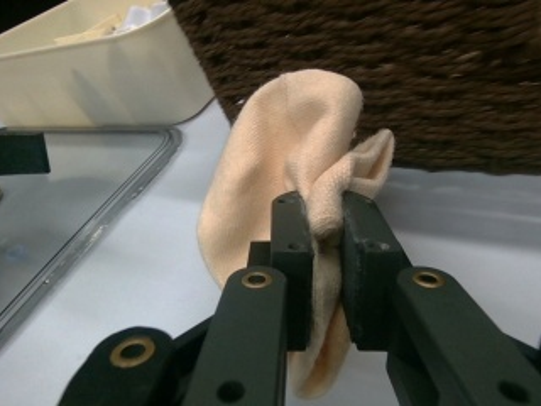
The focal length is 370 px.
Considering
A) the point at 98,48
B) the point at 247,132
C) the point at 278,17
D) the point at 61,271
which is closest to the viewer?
the point at 247,132

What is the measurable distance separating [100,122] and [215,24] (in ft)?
0.670

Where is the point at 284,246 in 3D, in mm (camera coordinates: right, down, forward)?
(3, 9, 76)

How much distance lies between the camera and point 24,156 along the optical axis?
0.663ft

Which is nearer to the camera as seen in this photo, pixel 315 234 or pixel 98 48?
pixel 315 234

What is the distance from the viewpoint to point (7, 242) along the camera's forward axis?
0.809 feet

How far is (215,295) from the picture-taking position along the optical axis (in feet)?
0.534

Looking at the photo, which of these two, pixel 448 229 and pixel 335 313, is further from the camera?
pixel 448 229

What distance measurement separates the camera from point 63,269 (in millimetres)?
208

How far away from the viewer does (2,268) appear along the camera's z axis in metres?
0.227

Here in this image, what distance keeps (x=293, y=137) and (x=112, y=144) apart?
24.7 centimetres

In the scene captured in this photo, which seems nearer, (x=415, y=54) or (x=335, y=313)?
(x=335, y=313)

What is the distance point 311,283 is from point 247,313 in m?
0.020

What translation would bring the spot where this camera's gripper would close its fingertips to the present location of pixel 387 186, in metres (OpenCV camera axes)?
(0.043, -0.014, 0.064)

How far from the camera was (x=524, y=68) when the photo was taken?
127mm

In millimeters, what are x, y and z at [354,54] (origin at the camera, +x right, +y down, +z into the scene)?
(35, -62, 152)

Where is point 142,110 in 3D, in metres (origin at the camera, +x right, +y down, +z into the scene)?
(-0.101, -0.073, 0.295)

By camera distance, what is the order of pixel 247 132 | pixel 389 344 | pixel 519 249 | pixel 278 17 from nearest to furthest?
pixel 389 344
pixel 247 132
pixel 519 249
pixel 278 17

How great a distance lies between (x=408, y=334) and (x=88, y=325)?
0.514 feet

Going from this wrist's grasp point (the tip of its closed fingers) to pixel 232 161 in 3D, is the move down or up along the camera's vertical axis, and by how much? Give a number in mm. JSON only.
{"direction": "up", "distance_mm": 18}

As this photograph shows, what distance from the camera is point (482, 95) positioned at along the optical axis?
142 millimetres

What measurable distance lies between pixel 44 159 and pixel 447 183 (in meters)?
0.209

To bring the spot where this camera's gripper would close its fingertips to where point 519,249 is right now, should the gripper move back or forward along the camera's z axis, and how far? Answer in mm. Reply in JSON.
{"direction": "forward", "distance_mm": 20}

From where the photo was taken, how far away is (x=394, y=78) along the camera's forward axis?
0.153 m

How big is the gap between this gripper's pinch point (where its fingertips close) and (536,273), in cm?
8.2

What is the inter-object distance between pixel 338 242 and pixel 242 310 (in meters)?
0.037

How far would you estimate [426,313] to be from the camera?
59mm
